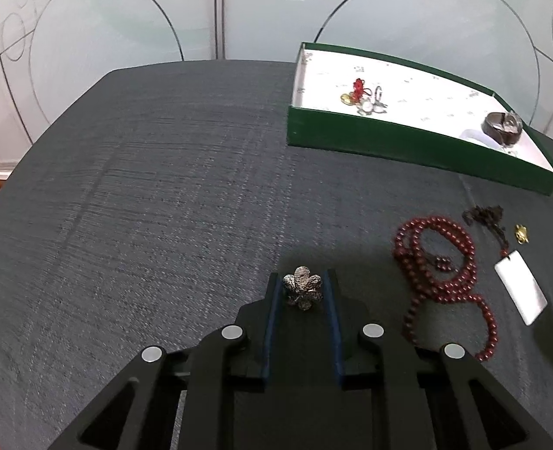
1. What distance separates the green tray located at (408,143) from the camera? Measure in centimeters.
It's roughly 18.8 centimetres from the lens.
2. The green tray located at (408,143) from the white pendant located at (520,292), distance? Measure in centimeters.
The distance is about 14.8 centimetres.
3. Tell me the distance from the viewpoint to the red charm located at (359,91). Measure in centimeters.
Around 25.2 centimetres.
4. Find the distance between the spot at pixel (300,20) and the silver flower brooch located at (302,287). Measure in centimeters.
Around 39.8 centimetres.
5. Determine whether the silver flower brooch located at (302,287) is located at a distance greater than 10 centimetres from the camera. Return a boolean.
True
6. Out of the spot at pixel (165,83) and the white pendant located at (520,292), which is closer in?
It looks like the white pendant located at (520,292) is nearer.
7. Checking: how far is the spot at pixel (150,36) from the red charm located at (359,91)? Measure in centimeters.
Best guess: 38.8 centimetres.
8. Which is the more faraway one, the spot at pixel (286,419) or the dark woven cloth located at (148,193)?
I think the dark woven cloth located at (148,193).
